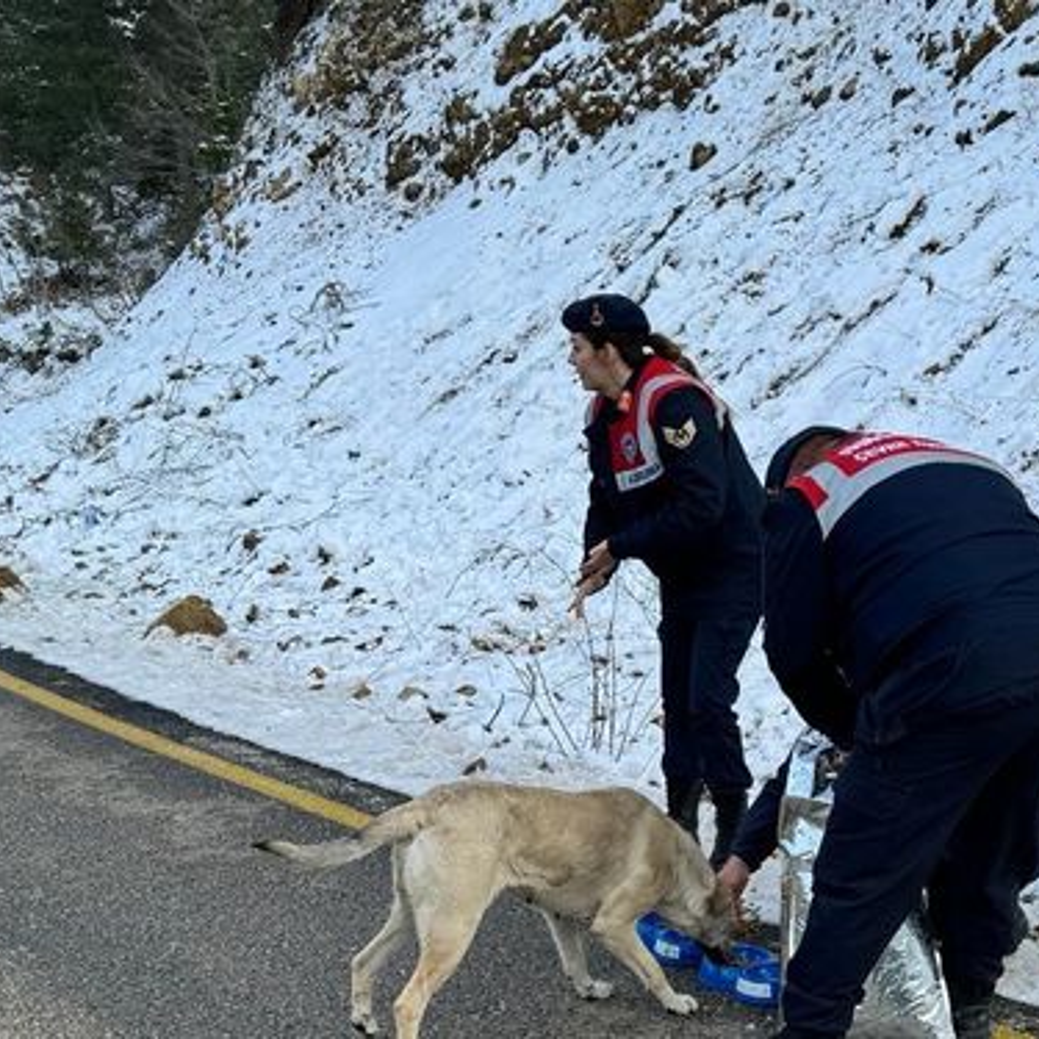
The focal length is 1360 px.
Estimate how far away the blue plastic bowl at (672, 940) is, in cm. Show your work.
Edges: (636, 922), (698, 965)
True size ~ 24.9 cm
Size in pixels = sqrt((698 - 636)**2 + (965 - 922)**2) = 75 px
Depth = focal length * true size / size in pixels = 1360 * 24.9 / 75 = 451.5 cm
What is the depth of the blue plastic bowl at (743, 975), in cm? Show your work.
Edges: (695, 975), (781, 974)
True size ~ 26.8 cm
Size in pixels = sqrt((781 - 695)**2 + (975 - 974)**2) = 86 px
Depth = focal length * true size / size in pixels = 1360 * 26.8 / 86 = 423.8 cm
